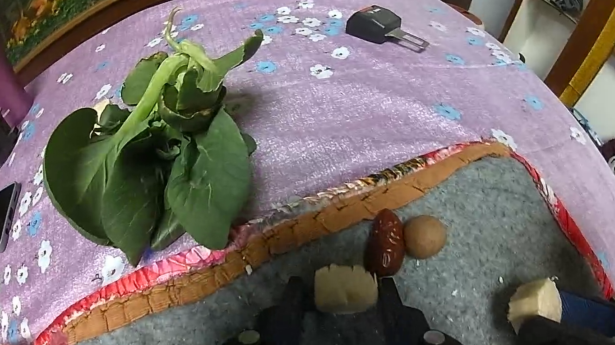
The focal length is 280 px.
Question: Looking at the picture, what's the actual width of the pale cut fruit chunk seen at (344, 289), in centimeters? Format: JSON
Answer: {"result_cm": 2.6}

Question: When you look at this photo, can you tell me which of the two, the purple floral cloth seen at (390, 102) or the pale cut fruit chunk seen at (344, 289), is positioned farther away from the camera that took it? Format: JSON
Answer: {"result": "purple floral cloth"}

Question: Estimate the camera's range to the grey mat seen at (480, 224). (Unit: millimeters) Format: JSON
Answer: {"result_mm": 150}

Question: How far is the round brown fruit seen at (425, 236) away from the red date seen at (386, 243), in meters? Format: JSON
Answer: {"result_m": 0.019}

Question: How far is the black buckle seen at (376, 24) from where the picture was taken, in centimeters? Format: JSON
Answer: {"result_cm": 22.9}

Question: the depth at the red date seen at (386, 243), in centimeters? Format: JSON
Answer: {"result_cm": 12.7}

